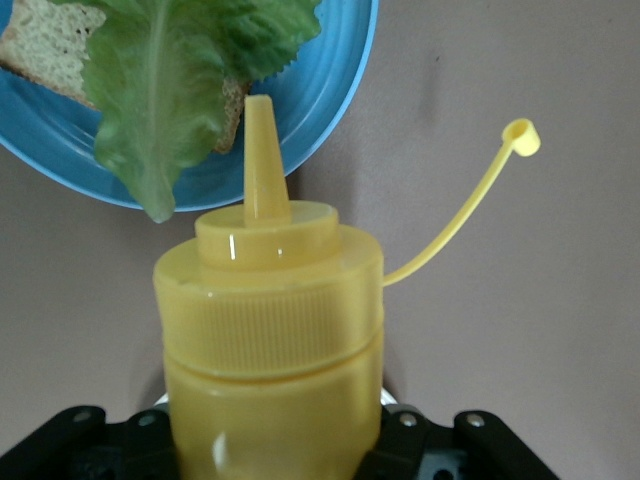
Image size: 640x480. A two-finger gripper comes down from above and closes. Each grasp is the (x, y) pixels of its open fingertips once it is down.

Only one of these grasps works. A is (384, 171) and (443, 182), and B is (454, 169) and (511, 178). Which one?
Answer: B

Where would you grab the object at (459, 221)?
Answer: [[446, 166], [516, 186]]

